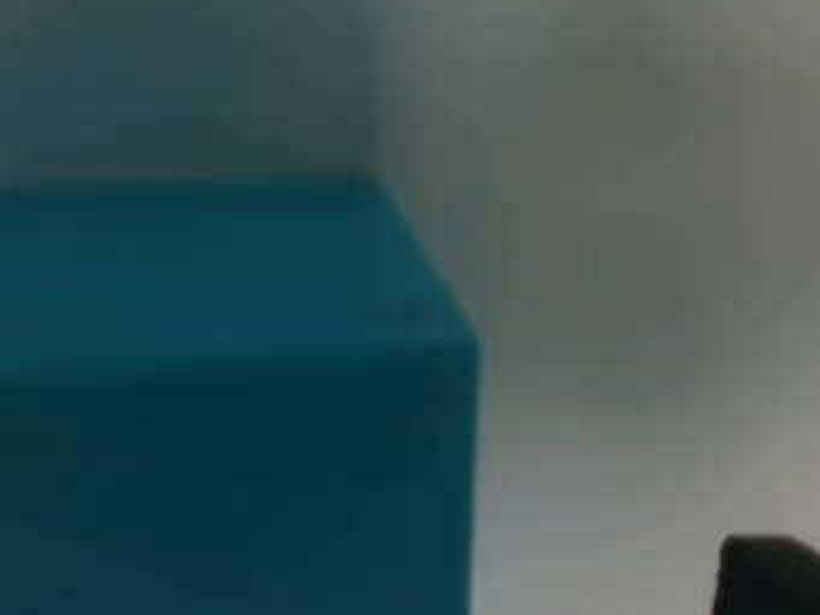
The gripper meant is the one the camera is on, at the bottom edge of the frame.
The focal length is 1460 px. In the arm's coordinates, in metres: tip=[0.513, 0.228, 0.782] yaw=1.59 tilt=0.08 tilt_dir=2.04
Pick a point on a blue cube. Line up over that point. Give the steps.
Blue cube: pixel (218, 490)
Going straight down, the gripper lands at: (246, 587)
Offset right in the picture ≈ -0.003 m
Offset up in the picture ≈ 0.015 m
Picture right, in the arm's axes = (cos(yaw), sin(yaw)) = (cos(1.59), sin(1.59)) = (-0.019, 1.000)
Picture up, in the arm's axes = (-sin(yaw), cos(yaw)) = (-1.000, -0.019)
Move = offset right × picture right + offset up × picture up = -0.003 × (-0.019, 1.000) + 0.015 × (-1.000, -0.019) = (-0.015, -0.003) m
New position = tip + move = (0.513, 0.228) + (-0.015, -0.003) = (0.498, 0.225) m
Length of the move = √((-0.015)² + (-0.003)²) = 0.015 m
Lined up before the move (within 0.02 m)? 0.015 < 0.02, so yes
